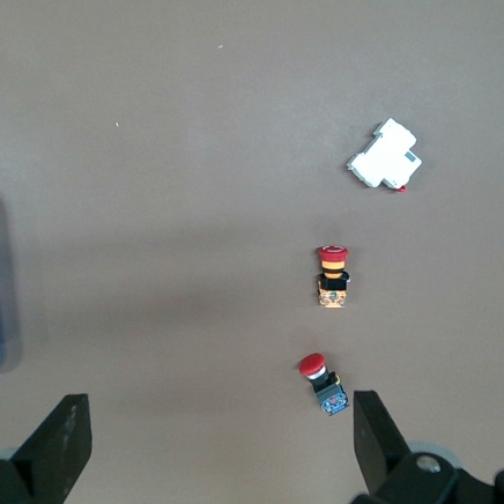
Determine the axial distance between the fingertips and the red-and-black button near [334, 274]. Use meters. No need to be exact. Answer in JSON.
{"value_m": 0.41}
Camera view: the red-and-black button near [334, 274] left or right of the gripper? Answer in JSON.
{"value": "right"}
